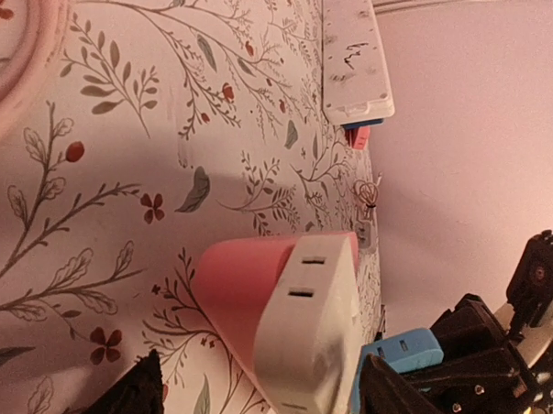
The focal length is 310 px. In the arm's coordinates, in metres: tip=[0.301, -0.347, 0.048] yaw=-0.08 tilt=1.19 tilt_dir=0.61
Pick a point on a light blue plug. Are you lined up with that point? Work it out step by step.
Light blue plug: pixel (413, 350)
Going straight down, the gripper lands at: (261, 374)
Gap right in the image ≈ 0.079 m
Gap up in the image ≈ -0.009 m (as if seen from straight overhead; perspective puts the point's pixel above the landing spot)
Image right, in the arm's axes = (cos(yaw), sin(yaw)) = (cos(-0.08), sin(-0.08)) = (0.997, -0.080)
Image up, in the arm's axes = (-sin(yaw), cos(yaw)) = (0.080, 0.997)
Move = gap right × image right + gap up × image up = 0.079 × (0.997, -0.080) + (-0.009) × (0.080, 0.997) = (0.078, -0.015) m
Goal = tip + move = (0.301, -0.347) + (0.078, -0.015) = (0.379, -0.362) m
Distance to move = √(0.078² + (-0.015)²) = 0.079 m
Lined up (within 0.02 m)? 0.079 ≥ 0.02, so no
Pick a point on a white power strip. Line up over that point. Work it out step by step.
White power strip: pixel (356, 78)
Going straight down, the gripper lands at: (261, 374)
Gap right in the image ≈ 0.216 m
Gap up in the image ≈ 0.249 m
Image right, in the arm's axes = (cos(yaw), sin(yaw)) = (cos(-0.08), sin(-0.08)) = (0.997, -0.080)
Image up, in the arm's axes = (-sin(yaw), cos(yaw)) = (0.080, 0.997)
Move = gap right × image right + gap up × image up = 0.216 × (0.997, -0.080) + 0.249 × (0.080, 0.997) = (0.235, 0.231) m
Goal = tip + move = (0.301, -0.347) + (0.235, 0.231) = (0.536, -0.116) m
Distance to move = √(0.235² + 0.231²) = 0.330 m
Lined up before the move (within 0.02 m)? 0.330 ≥ 0.02, so no
